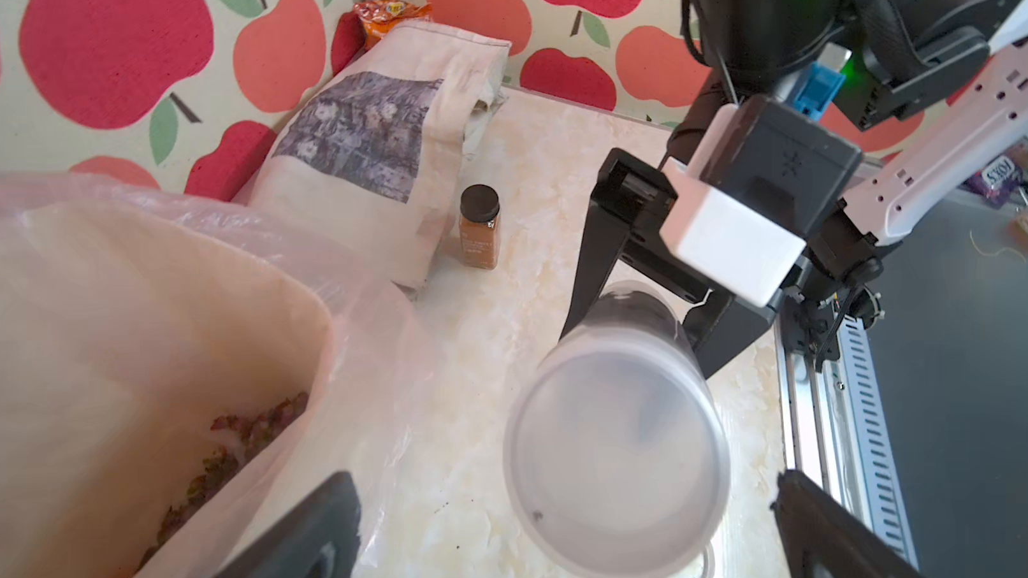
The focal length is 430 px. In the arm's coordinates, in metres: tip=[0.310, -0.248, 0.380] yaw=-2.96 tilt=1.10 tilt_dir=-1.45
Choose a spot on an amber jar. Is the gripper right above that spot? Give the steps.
Amber jar: pixel (477, 204)
Going straight down, the gripper lands at: (560, 499)
Offset right in the picture ≈ -0.070 m
Offset up in the picture ≈ 0.296 m
Picture right, in the arm's axes = (cos(yaw), sin(yaw)) = (cos(-2.96), sin(-2.96)) = (-0.984, -0.181)
Picture up, in the arm's axes = (-sin(yaw), cos(yaw)) = (0.181, -0.984)
Move = offset right * picture right + offset up * picture up = -0.070 * (-0.984, -0.181) + 0.296 * (0.181, -0.984) = (0.122, -0.279) m
New position = tip + move = (0.310, -0.248) + (0.122, -0.279) = (0.432, -0.527) m
Length of the move = sqrt(0.122^2 + (-0.279)^2) = 0.305 m
Lined up (within 0.02 m)? 0.305 >= 0.02, so no
